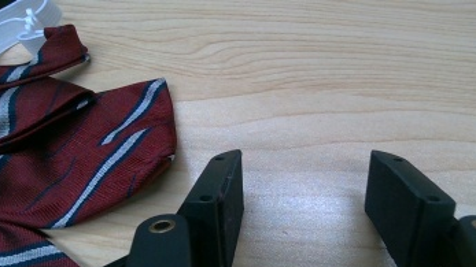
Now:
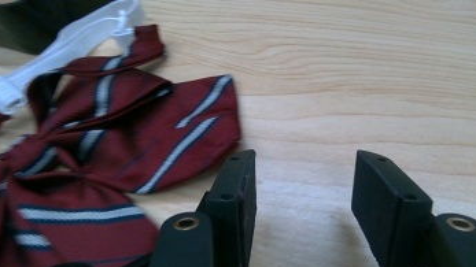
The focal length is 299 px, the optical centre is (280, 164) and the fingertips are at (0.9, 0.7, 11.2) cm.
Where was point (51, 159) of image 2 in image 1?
out of view
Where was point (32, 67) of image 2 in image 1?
out of view
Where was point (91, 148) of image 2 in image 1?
out of view
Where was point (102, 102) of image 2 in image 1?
[3, 120]
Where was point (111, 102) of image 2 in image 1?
[16, 119]
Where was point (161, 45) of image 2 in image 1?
[83, 48]
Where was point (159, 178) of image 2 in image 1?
[80, 207]
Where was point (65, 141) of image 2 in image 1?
out of view
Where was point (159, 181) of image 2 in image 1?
[80, 211]
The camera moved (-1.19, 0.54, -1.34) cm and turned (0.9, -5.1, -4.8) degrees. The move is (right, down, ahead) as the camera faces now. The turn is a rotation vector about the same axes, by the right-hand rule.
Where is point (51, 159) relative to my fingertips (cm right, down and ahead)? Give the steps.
In image 1: out of view, so can't triangulate
Estimated depth ≈ 12.6 cm
Right of the camera ≈ -9.8 cm
Down from the camera ≈ -0.2 cm
From the fingertips = (right, down, depth) - fingertips = (-9.8, -0.2, 12.6) - (0.9, 0.7, 11.2) = (-10.7, -0.9, 1.4) cm
Between the fingers? no
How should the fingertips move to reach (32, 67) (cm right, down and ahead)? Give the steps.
In image 1: out of view, so can't triangulate
Estimated depth ≈ 14.1 cm
Right of the camera = (x - centre x) * depth / focal length = (32 - 280) * 14.1 / 299 = -11.7 cm
Down from the camera = (y - centre y) * depth / focal length = (67 - 164) * 14.1 / 299 = -4.6 cm
From the fingertips = (right, down, depth) - fingertips = (-11.7, -4.6, 14.1) - (0.9, 0.7, 11.2) = (-12.6, -5.3, 2.9) cm
Between the fingers? no
